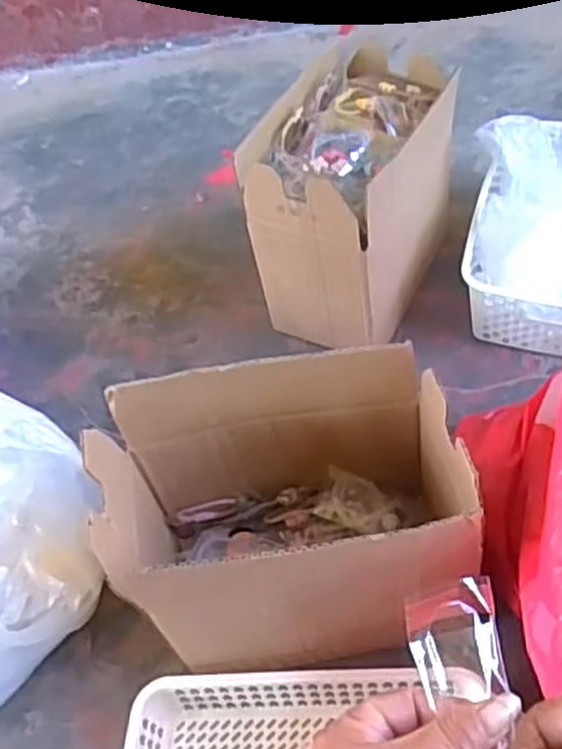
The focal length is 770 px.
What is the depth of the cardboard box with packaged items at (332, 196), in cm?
82.1
